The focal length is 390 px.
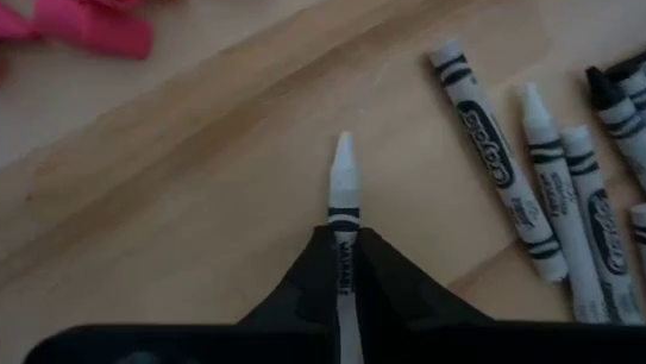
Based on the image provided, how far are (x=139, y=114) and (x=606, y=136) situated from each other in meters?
0.131

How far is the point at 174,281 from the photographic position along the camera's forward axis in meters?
0.097

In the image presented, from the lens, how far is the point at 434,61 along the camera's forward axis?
0.342ft

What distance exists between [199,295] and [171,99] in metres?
0.050

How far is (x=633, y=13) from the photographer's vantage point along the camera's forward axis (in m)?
0.115

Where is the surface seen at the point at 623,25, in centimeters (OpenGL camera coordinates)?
(8.8, 4.6, -11.5)

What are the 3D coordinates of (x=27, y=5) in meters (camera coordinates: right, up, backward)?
(-0.067, 0.040, -0.084)

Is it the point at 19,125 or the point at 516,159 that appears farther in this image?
the point at 516,159

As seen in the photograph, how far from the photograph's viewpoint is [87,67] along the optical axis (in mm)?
88

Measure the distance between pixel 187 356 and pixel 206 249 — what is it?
0.066 m

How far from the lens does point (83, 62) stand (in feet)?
0.288

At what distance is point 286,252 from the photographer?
102mm

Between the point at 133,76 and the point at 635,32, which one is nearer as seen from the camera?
the point at 133,76

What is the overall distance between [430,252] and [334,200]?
32mm

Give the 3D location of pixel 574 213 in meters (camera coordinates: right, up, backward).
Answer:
(0.071, -0.009, -0.111)

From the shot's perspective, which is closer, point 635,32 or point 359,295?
point 359,295

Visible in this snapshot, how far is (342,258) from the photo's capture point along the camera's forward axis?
0.096 meters

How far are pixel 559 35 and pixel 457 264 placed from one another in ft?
0.235

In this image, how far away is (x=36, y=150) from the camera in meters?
0.088

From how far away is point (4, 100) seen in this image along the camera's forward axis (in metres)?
0.085

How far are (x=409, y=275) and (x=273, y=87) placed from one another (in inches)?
2.19
